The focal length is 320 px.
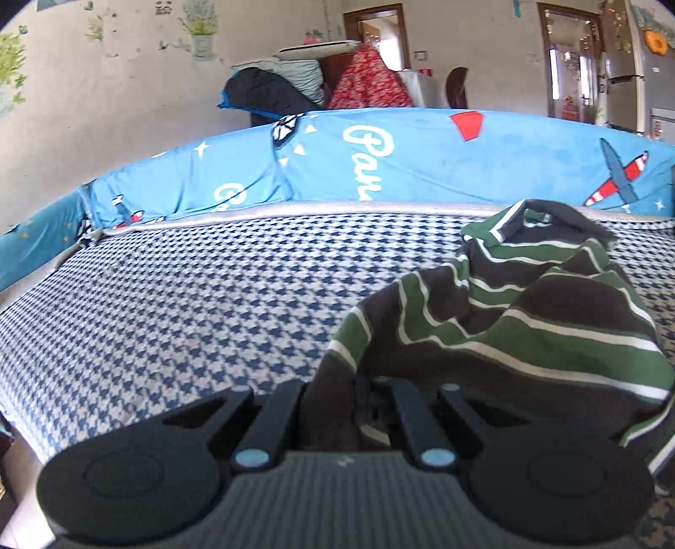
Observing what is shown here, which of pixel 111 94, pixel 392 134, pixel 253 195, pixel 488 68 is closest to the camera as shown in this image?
pixel 392 134

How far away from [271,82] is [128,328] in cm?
143.4

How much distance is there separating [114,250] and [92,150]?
0.852m

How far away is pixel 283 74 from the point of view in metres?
1.274

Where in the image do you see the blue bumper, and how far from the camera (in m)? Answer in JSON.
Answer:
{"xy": [422, 161], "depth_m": 0.479}

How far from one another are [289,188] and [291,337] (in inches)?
13.77

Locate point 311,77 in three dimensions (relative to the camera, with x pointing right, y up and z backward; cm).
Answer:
(-16.4, 103.9, -127.0)

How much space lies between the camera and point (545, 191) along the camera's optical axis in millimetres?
433

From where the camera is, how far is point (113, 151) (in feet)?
3.363

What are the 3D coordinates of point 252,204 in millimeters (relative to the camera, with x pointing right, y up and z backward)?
(-180, 171, -582)

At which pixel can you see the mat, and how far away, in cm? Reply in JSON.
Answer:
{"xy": [190, 321], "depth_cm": 33.4}

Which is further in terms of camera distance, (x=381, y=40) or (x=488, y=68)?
(x=381, y=40)

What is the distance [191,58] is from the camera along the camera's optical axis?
1217 millimetres

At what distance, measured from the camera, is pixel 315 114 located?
516 mm

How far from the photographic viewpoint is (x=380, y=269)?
35.9 centimetres

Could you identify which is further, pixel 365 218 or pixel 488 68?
pixel 488 68

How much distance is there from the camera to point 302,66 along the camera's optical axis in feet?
4.026

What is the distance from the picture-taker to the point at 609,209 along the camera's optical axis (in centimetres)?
40.0

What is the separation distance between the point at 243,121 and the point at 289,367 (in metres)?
1.857
